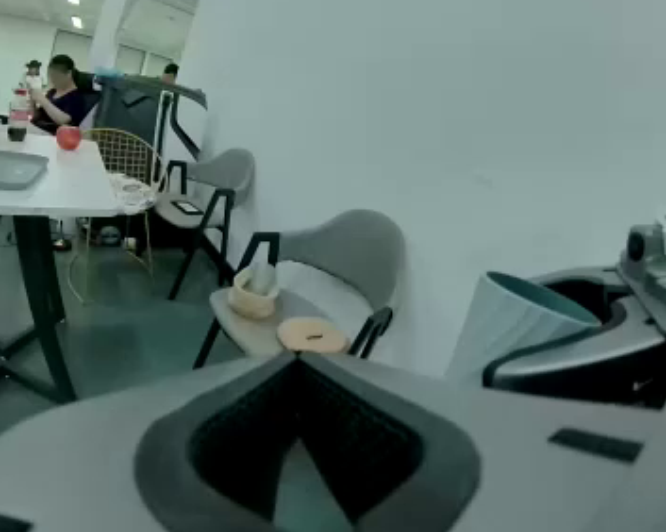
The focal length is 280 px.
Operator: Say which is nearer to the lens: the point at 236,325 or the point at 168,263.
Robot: The point at 236,325
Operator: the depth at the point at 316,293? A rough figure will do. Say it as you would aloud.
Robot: One hundred twenty-three centimetres
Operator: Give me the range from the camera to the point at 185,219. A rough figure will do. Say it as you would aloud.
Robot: One hundred twenty-two centimetres
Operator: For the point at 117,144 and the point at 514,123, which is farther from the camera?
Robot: The point at 117,144
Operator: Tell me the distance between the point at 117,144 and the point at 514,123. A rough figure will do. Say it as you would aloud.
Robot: One hundred eighty-three centimetres
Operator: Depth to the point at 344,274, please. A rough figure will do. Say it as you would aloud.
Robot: One hundred six centimetres
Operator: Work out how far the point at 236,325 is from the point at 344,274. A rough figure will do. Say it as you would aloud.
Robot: Forty-five centimetres
